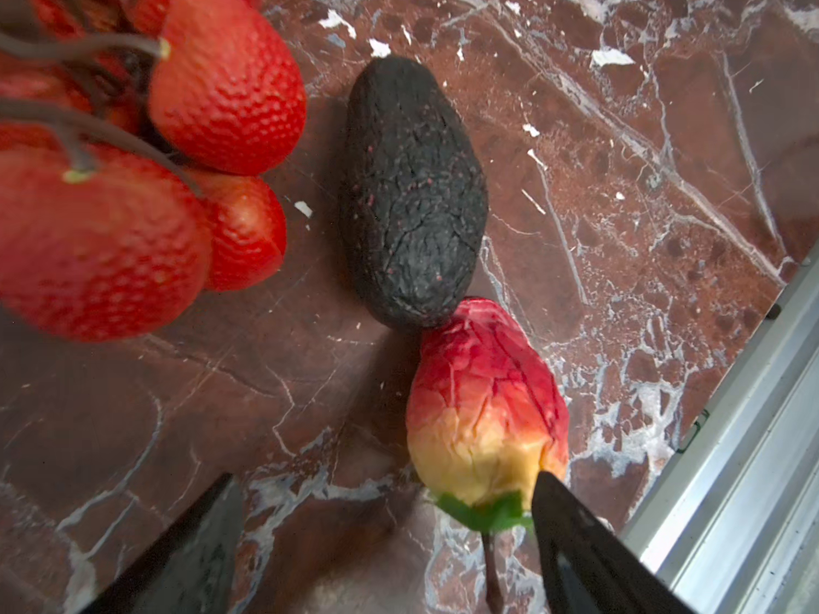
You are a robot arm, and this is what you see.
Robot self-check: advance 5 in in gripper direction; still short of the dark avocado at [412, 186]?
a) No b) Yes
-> a
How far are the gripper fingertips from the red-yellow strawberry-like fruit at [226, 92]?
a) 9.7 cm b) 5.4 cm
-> a
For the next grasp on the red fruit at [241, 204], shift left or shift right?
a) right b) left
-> b
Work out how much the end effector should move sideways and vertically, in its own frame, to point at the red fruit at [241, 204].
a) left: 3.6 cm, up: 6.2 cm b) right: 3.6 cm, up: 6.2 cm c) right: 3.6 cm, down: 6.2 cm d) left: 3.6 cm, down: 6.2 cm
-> a
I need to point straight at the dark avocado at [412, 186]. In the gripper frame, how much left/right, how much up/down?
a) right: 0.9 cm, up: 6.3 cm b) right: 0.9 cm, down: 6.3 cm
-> a
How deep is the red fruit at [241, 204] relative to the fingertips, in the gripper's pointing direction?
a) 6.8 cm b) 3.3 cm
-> b
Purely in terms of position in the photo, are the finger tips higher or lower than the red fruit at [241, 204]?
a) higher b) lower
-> b
